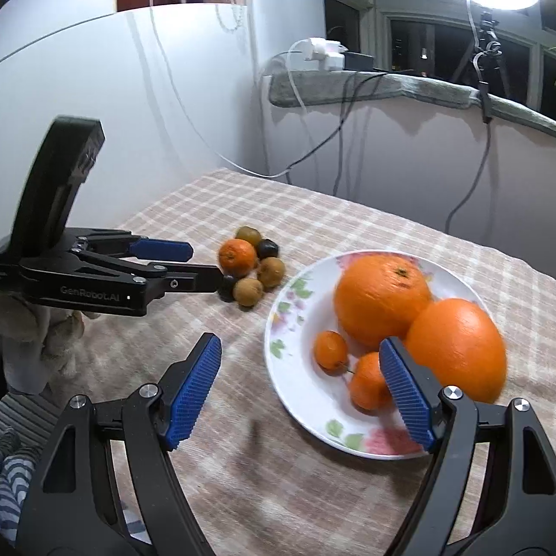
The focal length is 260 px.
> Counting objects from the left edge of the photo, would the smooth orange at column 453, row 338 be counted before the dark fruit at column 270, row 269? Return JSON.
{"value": "no"}
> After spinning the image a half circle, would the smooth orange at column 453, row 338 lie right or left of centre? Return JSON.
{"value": "left"}
